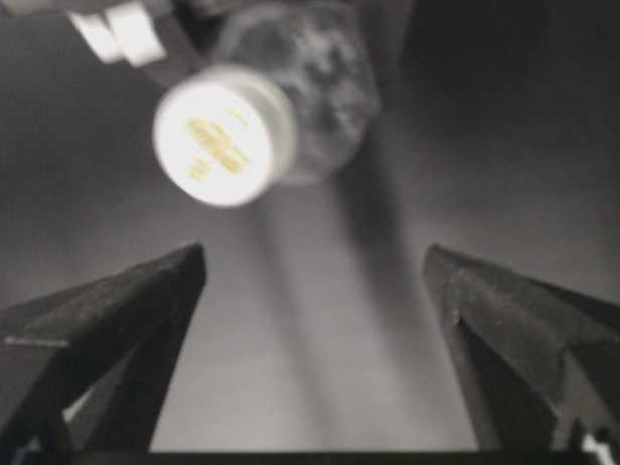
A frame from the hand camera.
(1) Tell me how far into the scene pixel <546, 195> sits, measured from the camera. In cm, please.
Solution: About 36.8 cm
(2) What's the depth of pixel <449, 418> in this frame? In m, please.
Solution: About 0.429 m
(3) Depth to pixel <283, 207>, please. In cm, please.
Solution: About 39.8 cm
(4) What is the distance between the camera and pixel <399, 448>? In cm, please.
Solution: About 44.4 cm
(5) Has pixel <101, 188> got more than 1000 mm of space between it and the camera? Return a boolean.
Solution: False
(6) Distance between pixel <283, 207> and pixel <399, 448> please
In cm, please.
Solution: About 18.5 cm
